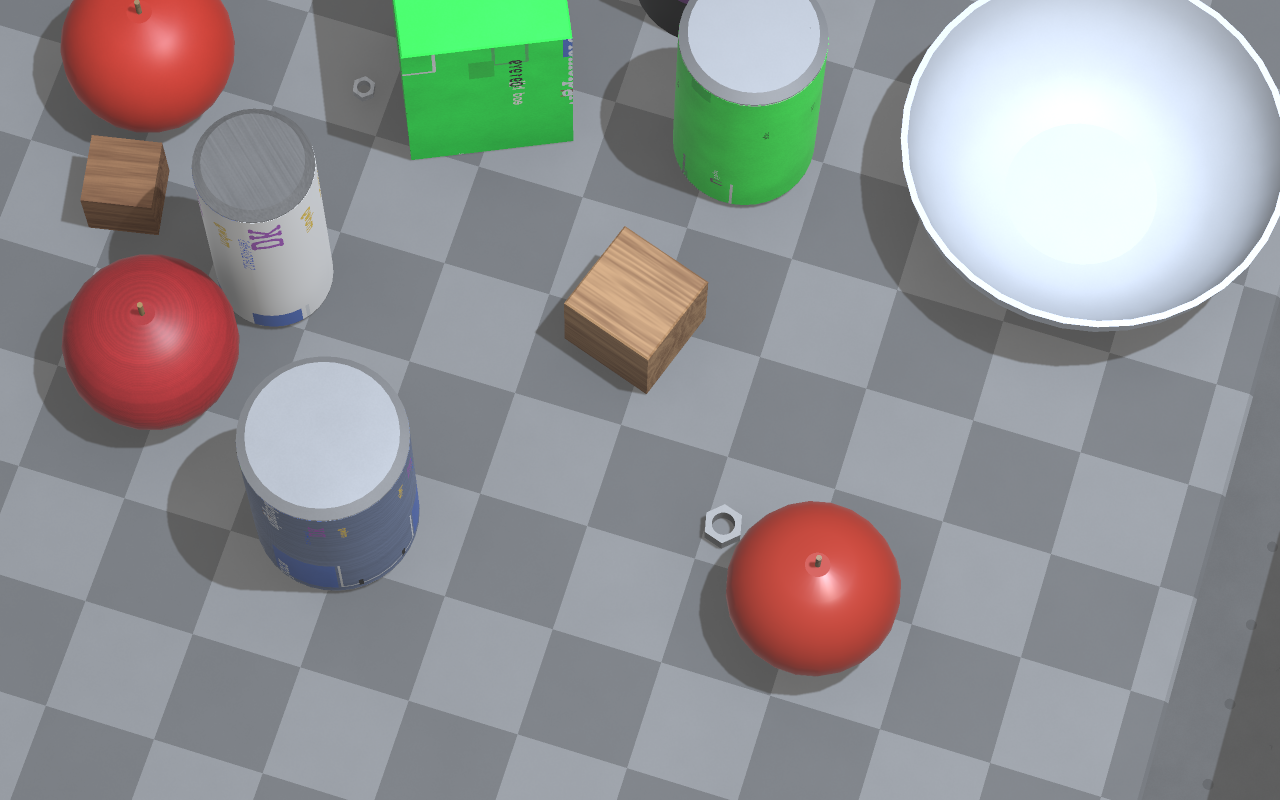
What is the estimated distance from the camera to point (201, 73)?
5.782 feet

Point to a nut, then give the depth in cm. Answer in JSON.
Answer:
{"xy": [724, 514], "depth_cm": 174.6}

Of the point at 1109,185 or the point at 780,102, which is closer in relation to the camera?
the point at 780,102

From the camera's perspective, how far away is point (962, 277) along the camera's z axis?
5.710 ft

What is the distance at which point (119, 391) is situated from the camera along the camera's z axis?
5.601ft

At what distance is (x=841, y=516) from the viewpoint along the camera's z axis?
1.69m

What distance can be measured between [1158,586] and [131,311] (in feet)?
1.55

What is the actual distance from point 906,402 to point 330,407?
11.05 inches

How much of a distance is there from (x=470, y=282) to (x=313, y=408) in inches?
6.37

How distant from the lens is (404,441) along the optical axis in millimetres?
1648

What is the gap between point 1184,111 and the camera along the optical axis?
180.5cm

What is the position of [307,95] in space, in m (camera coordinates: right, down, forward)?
(-0.156, -0.143, 1.819)

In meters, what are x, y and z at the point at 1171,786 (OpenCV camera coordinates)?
(0.332, 0.241, 2.422)

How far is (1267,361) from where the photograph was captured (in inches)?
99.16

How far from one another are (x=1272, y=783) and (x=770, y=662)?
0.81 metres

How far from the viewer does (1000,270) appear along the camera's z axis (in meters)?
1.78

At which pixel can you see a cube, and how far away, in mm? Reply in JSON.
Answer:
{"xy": [125, 185], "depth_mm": 1767}
